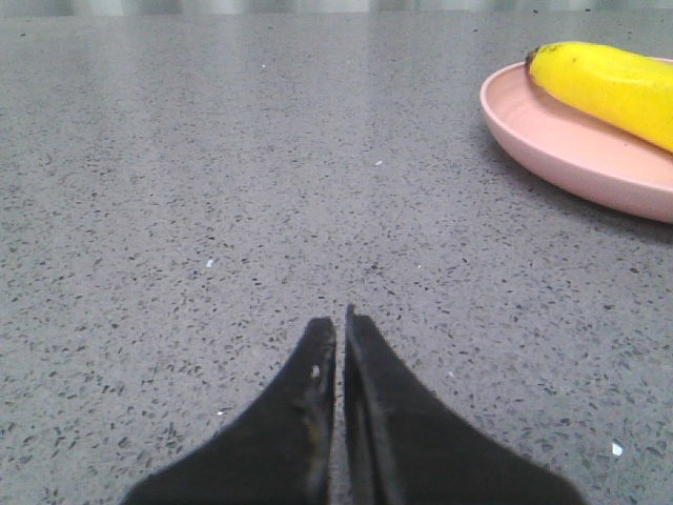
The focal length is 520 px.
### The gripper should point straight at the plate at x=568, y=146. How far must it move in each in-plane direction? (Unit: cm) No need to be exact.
right: 13, then up: 1

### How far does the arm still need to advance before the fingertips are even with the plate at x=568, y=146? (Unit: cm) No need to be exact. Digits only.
20

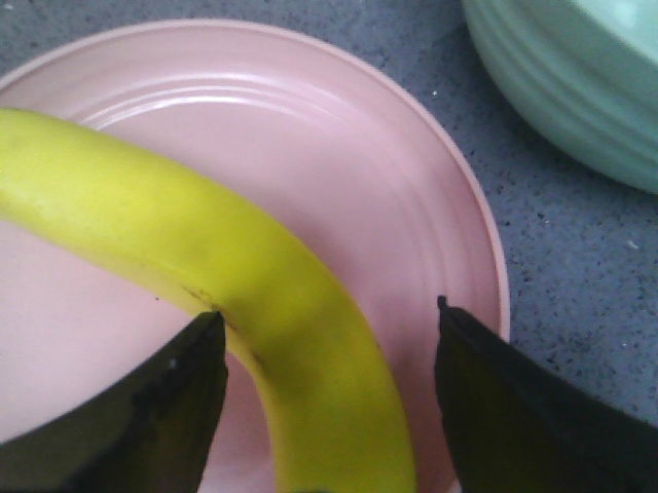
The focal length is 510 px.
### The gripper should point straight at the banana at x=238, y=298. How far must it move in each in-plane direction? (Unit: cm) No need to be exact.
left: 2, then up: 1

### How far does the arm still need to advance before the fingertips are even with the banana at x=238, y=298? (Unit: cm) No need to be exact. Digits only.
2

